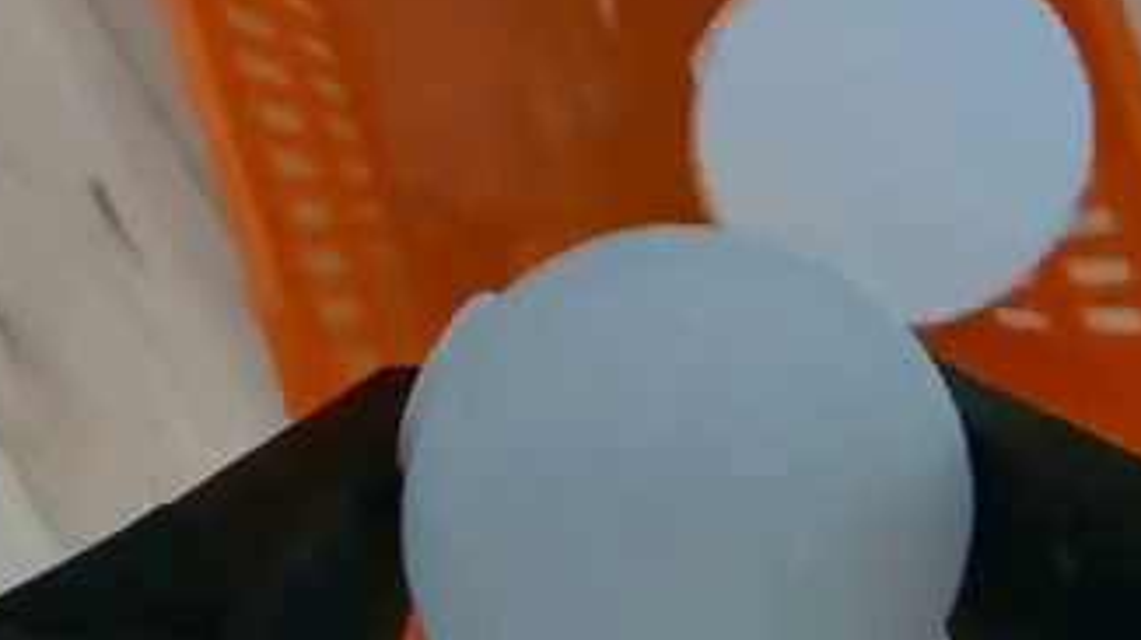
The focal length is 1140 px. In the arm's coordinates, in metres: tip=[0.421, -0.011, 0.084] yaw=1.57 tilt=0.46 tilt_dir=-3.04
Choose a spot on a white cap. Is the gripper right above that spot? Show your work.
White cap: at (491, 452)
Where the gripper would land: (677, 417)
Error right in the image ~ -0.015 m
Error up in the image ~ -0.001 m
Image right, in the arm's axes = (cos(yaw), sin(yaw)) = (cos(1.57), sin(1.57)) = (0.001, 1.000)
Image up, in the arm's axes = (-sin(yaw), cos(yaw)) = (-1.000, 0.001)
Move = error right * image right + error up * image up = -0.015 * (0.001, 1.000) + (-0.001) * (-1.000, 0.001) = (0.001, -0.015) m
Target = tip + move = (0.421, -0.011) + (0.001, -0.015) = (0.422, -0.026) m
Length of the move = sqrt(0.001**2 + (-0.015)**2) = 0.015 m
Lined up (within 0.02 m)? 0.015 < 0.02, so yes
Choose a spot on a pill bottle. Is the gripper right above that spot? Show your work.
Pill bottle: at (677, 508)
Where the gripper would land: (677, 417)
Error right in the image ~ -0.001 m
Error up in the image ~ -0.006 m
Image right, in the arm's axes = (cos(yaw), sin(yaw)) = (cos(1.57), sin(1.57)) = (0.001, 1.000)
Image up, in the arm's axes = (-sin(yaw), cos(yaw)) = (-1.000, 0.001)
Move = error right * image right + error up * image up = -0.001 * (0.001, 1.000) + (-0.006) * (-1.000, 0.001) = (0.006, -0.001) m
Target = tip + move = (0.421, -0.011) + (0.006, -0.001) = (0.427, -0.012) m
Length of the move = sqrt(0.006**2 + (-0.001)**2) = 0.006 m
Lined up (within 0.02 m)? 0.006 < 0.02, so yes
